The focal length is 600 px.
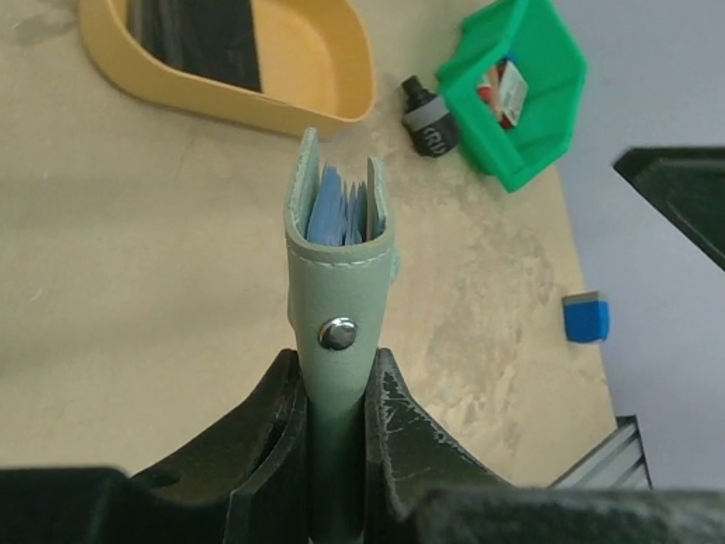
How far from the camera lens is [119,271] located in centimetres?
30.8

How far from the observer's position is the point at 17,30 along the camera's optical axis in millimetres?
294

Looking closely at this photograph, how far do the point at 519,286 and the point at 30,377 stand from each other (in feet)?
1.465

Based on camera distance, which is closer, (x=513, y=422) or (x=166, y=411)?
(x=166, y=411)

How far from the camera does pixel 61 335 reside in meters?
0.283

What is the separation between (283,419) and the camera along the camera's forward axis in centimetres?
9.5

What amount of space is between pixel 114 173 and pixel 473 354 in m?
0.325

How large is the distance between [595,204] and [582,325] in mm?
159

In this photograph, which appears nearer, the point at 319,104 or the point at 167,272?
the point at 167,272

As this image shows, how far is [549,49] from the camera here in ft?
2.022

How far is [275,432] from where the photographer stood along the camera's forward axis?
3.58 inches

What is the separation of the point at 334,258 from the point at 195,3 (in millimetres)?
300

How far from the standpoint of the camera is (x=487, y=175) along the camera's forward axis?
0.584 meters

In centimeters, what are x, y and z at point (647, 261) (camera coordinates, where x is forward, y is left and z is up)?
(67.4, -32.3, 1.2)

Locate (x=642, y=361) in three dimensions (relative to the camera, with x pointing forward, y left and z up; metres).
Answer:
(0.690, -0.324, -0.103)

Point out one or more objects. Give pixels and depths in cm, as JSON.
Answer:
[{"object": "soft sage-green fold-over card holder", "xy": [338, 276], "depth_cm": 9.6}]

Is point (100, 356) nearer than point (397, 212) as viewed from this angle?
Yes

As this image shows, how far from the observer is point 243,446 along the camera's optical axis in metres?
0.084
